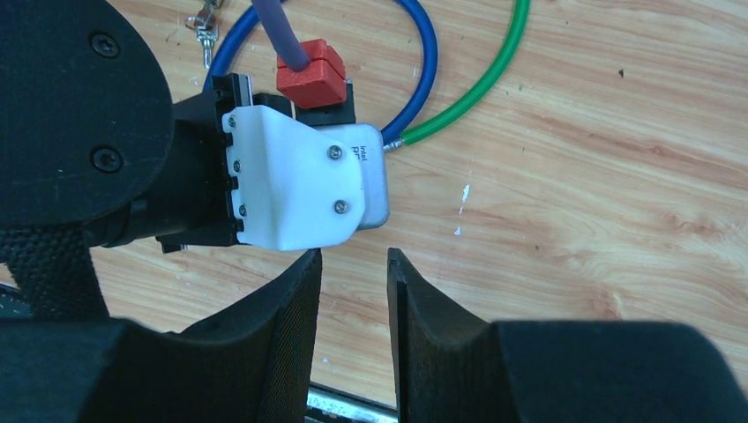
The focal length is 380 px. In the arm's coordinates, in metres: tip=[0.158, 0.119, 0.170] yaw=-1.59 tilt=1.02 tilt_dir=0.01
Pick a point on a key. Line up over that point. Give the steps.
Key: pixel (205, 26)
Where the gripper would land: (372, 264)
Offset right in the picture ≈ -0.146 m
Offset up in the picture ≈ 0.204 m
Picture right, in the arm's axes = (cos(yaw), sin(yaw)) = (cos(-1.59), sin(-1.59)) = (-0.019, -1.000)
Picture up, in the arm's axes = (-sin(yaw), cos(yaw)) = (1.000, -0.019)
Move = offset right · picture right + offset up · picture up = -0.146 · (-0.019, -1.000) + 0.204 · (1.000, -0.019) = (0.207, 0.142) m
New position = tip + move = (0.158, 0.119) + (0.207, 0.142) = (0.365, 0.261) m
Length of the move = √(0.207² + 0.142²) = 0.251 m
Lined up before the move (within 0.02 m)? 0.251 ≥ 0.02, so no
